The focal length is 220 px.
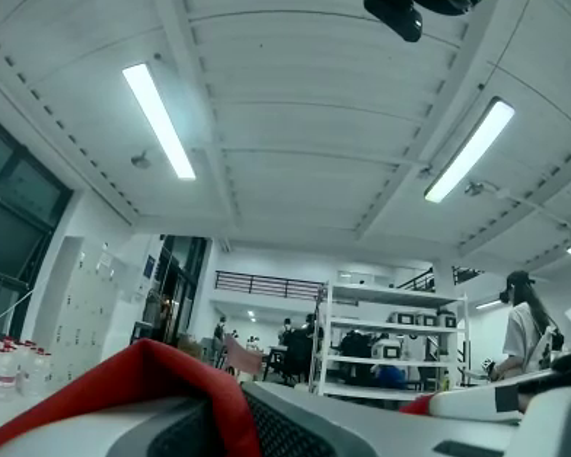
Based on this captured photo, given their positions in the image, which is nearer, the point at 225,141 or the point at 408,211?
the point at 225,141

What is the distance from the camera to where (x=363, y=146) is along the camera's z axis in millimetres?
2307

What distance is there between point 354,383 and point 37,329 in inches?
169.84

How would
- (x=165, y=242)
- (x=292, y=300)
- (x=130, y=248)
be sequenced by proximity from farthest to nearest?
(x=292, y=300) > (x=165, y=242) > (x=130, y=248)

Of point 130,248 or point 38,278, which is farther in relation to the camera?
point 130,248

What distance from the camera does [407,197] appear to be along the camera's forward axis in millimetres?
2915

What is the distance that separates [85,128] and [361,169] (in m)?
3.228

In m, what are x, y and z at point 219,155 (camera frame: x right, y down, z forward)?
(-0.685, -0.818, 2.302)

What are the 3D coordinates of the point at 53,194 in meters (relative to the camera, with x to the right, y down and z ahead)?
(-3.145, -0.675, 2.038)

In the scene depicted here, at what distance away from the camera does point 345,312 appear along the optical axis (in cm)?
686.4

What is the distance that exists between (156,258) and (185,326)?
95.77 inches

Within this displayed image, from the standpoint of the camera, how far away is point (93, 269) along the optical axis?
2038 millimetres

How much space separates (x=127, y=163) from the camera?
7.990ft

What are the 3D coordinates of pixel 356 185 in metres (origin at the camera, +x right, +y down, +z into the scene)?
(0.880, -0.542, 2.809)

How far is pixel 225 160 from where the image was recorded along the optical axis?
2511mm

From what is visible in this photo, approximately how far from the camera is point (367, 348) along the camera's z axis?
116.60 inches

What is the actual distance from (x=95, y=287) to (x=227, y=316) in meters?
4.910

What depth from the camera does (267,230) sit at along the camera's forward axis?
140.99 inches

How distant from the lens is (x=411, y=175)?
7.535 feet

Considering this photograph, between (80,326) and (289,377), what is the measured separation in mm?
3565

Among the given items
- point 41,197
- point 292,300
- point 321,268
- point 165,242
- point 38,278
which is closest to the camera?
point 38,278

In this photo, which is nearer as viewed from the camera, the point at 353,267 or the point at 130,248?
the point at 130,248

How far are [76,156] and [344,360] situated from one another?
4225mm
